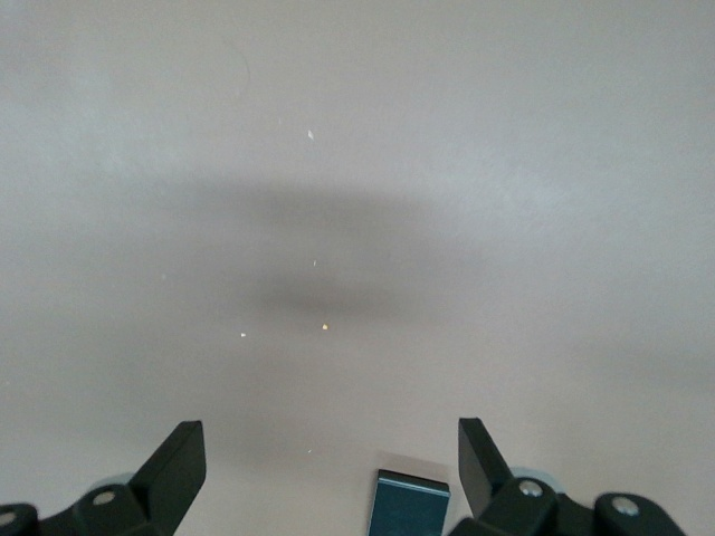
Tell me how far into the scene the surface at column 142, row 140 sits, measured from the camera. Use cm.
41.1
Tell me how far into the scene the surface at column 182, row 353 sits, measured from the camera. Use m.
0.440
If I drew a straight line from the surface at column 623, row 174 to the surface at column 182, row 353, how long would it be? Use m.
0.443
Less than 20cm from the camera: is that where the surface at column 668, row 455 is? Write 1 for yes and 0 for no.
0
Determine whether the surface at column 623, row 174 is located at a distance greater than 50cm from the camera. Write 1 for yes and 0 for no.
0
